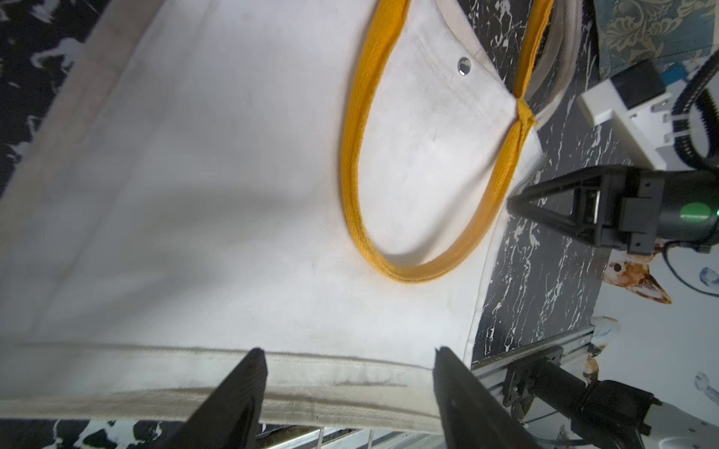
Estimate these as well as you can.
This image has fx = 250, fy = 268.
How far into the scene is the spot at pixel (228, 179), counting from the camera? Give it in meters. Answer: 0.13 m
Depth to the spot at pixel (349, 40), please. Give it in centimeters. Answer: 14 cm
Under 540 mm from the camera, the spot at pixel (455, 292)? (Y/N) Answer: Y
